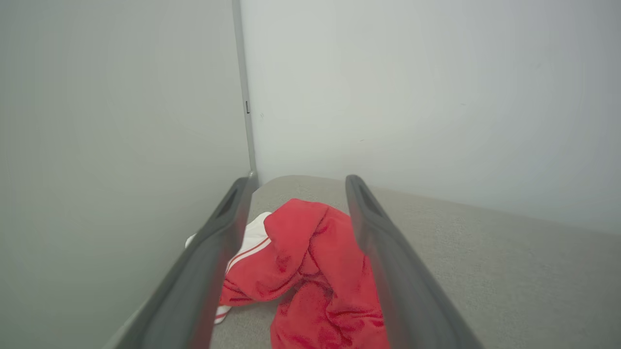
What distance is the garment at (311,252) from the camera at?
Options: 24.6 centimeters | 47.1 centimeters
24.6 centimeters
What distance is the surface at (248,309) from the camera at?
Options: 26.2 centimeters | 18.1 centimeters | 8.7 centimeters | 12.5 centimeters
26.2 centimeters
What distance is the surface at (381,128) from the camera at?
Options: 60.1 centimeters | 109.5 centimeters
60.1 centimeters
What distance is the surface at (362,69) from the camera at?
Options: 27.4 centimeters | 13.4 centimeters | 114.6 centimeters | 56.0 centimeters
56.0 centimeters
